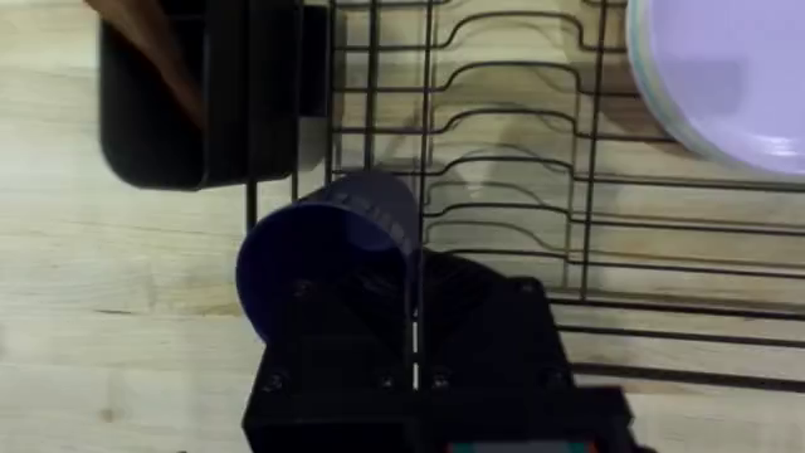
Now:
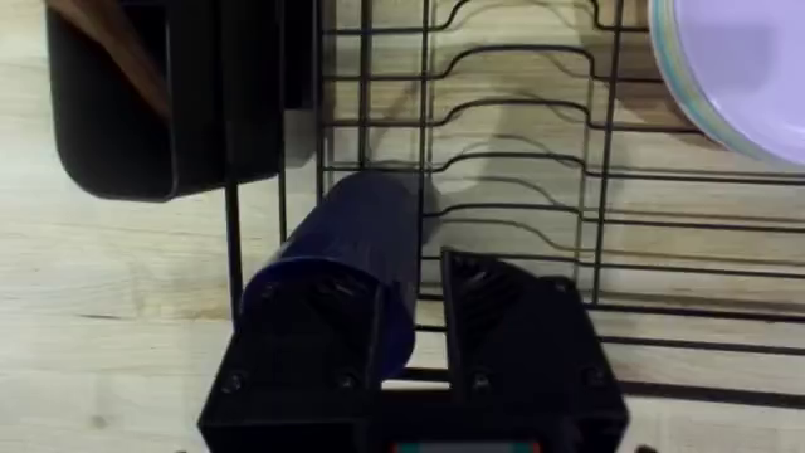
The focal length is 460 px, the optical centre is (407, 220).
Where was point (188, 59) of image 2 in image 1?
[220, 66]
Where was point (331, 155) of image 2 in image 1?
[339, 160]
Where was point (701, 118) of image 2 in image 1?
[677, 130]
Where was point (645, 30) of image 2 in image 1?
[624, 51]
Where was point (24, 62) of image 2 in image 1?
[52, 71]
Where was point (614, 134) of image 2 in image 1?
[598, 142]
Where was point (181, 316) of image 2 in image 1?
[192, 312]
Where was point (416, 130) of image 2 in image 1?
[418, 137]
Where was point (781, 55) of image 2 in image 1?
[744, 72]
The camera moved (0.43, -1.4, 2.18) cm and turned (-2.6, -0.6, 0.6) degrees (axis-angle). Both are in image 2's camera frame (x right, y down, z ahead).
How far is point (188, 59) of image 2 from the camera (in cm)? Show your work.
Match in image 1: (220, 66)
Lens distortion: small
Corrected for the turn = (220, 66) rotated by (2.6, 0.6, -0.6) degrees = (221, 45)
Parallax in x = 221 - 188 = 33 px
Pixels from centre = 221 - 407 = -186 px
Depth = (focal length * move right - pixels from centre * move ahead) / parallax = (460 * 0.43 - (-186) * 2.18) / 33 = (197.8 - (-405.48)) / 33 = 603.28 / 33 = 18.3 cm
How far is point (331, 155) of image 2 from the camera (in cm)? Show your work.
Match in image 1: (339, 160)
Lens distortion: small
Corrected for the turn = (339, 160) rotated by (2.6, 0.6, -0.6) degrees = (343, 139)
Parallax in y = 139 - 155 = -16 px
Pixels from centre = 139 - 220 = -81 px
Depth = (focal length * move down - pixels from centre * move ahead) / parallax = (460 * (-1.4) - (-81) * 2.18) / (-16) = (-644 - (-176.58)) / (-16) = -467.42 / (-16) = 29.2 cm
